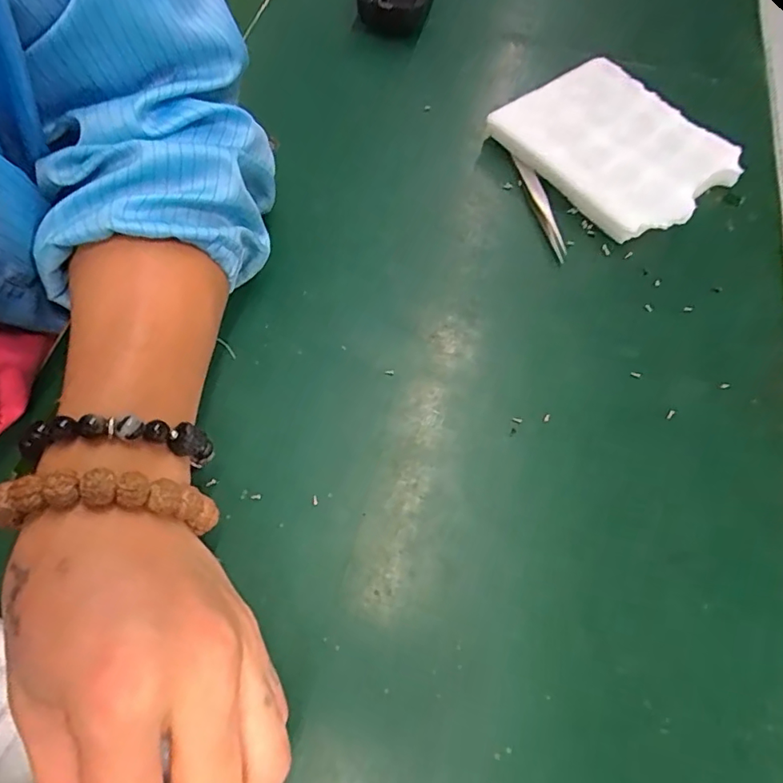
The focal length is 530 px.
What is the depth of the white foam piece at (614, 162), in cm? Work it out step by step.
Edges: (539, 87), (692, 215)
Real span ≈ 13.2 cm
Span in pixels = √((692 − 539)² + (215 − 87)²) = 199 px
Distance from the camera = focal length × real span ÷ span in pixels = 530 × 13.2 ÷ 199 = 35.2 cm
